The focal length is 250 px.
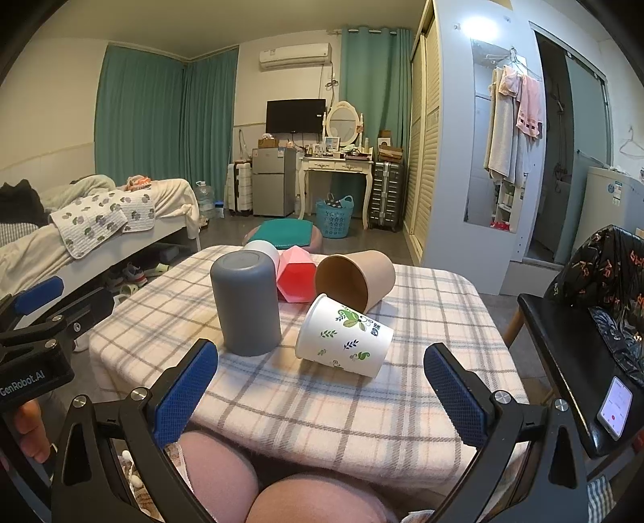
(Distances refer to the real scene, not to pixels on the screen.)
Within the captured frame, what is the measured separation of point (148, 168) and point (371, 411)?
3.720m

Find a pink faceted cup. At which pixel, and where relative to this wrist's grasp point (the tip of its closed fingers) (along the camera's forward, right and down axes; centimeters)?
(296, 274), offset (21.3, -3.6, -3.1)

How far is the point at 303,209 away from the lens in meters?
2.676

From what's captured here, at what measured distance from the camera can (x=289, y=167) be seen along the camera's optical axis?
105.40 inches

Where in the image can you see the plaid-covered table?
(423, 382)

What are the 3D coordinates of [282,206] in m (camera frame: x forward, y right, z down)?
(2.765, -0.453, -0.738)

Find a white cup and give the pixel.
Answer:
(264,248)

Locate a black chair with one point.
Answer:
[584, 342]

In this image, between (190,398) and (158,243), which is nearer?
(190,398)

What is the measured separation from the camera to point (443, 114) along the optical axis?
1026 millimetres

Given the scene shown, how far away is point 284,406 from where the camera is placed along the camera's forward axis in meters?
0.200

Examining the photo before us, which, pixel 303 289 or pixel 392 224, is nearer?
pixel 303 289

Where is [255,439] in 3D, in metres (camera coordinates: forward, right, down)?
(0.167, -0.055, 0.141)

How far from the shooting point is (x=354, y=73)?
2.193 metres

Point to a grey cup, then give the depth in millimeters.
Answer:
(246, 302), 232 millimeters

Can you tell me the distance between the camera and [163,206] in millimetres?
1338

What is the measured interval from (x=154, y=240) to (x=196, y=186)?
1673 millimetres

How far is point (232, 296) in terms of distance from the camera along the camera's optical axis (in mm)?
228

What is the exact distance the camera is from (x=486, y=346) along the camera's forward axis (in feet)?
0.869

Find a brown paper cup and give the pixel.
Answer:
(356,276)

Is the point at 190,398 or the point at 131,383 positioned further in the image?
the point at 131,383

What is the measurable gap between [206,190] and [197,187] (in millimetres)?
128

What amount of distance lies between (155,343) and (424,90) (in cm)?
234.3
